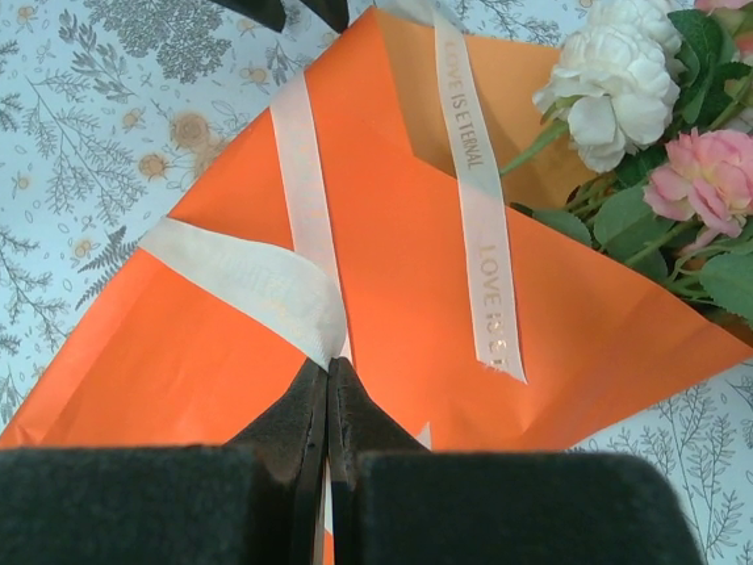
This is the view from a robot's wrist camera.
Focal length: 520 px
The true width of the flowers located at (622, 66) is 2.9 inches.
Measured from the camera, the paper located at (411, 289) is 11.9 inches away.
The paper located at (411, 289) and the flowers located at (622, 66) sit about 6.6 inches from each other.
